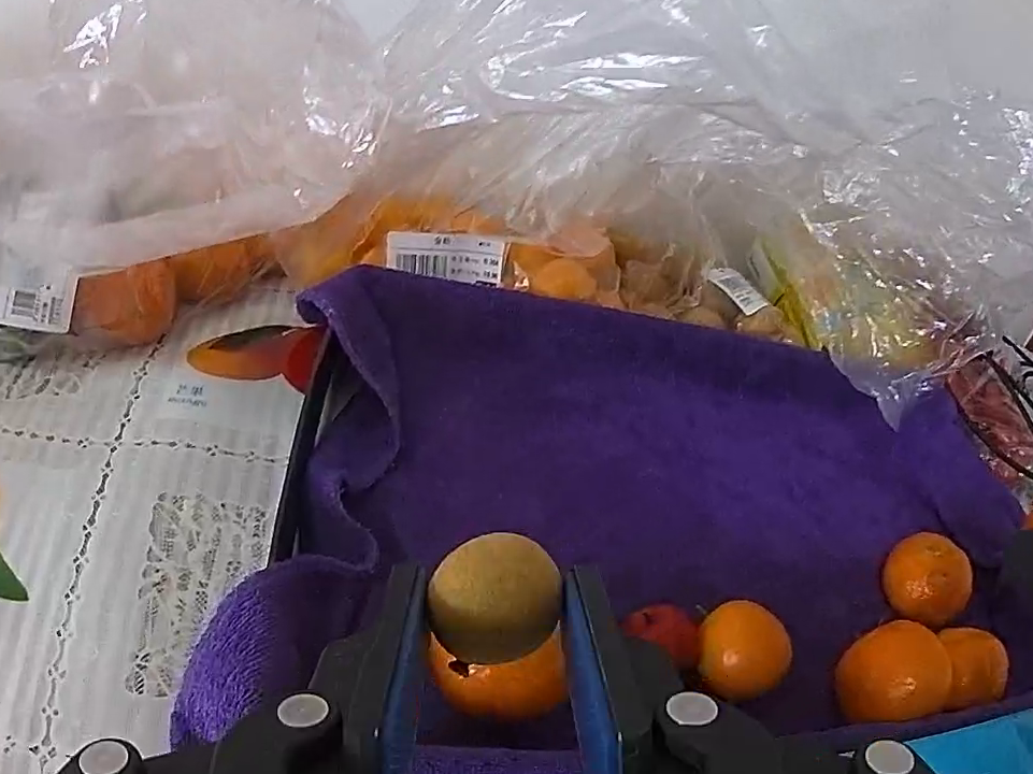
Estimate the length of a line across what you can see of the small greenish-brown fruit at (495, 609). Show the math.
Actual size ~ 2.3 cm
Edges: (495, 533), (495, 663)
Size in pixels = 663 - 533 = 130 px
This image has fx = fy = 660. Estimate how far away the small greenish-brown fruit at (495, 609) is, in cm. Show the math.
Depth = focal length * actual size / size in pixels = 660 * 2.3 / 130 = 11.7 cm
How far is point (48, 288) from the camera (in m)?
0.215
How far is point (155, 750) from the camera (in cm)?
15.0
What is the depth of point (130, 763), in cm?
6.3
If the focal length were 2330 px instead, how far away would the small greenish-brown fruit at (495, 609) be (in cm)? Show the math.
Depth = focal length * actual size / size in pixels = 2330 * 2.3 / 130 = 41.2 cm
